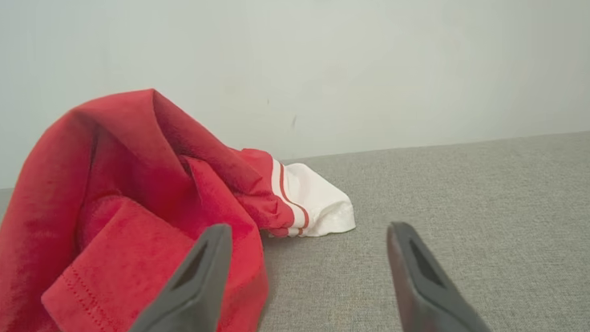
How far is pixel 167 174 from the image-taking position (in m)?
0.229

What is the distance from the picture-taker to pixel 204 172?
244mm

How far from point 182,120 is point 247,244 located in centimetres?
8.0

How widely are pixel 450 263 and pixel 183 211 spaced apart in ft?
0.568

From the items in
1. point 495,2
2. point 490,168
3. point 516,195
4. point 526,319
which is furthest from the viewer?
point 495,2

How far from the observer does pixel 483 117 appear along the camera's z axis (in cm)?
57.2

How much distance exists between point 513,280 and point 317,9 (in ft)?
1.480

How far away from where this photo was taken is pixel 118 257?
0.192m

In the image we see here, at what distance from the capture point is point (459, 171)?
36.3cm

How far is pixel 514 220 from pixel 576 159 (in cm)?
14.1

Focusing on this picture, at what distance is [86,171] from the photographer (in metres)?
0.210

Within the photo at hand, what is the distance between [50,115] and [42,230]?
0.575 metres

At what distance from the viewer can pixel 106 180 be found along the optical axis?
0.218 metres

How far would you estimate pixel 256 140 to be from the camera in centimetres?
64.6

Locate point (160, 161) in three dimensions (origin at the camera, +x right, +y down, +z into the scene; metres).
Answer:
(-0.073, -0.002, 0.223)

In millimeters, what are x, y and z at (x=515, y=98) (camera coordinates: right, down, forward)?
(315, -97, 556)

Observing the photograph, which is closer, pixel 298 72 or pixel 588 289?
pixel 588 289

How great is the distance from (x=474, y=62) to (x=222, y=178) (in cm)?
43.9

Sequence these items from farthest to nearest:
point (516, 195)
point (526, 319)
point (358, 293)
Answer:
1. point (516, 195)
2. point (358, 293)
3. point (526, 319)

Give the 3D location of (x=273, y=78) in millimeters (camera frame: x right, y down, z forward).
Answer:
(-30, -126, 606)

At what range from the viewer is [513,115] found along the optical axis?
1.851 ft

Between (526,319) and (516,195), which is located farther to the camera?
(516,195)
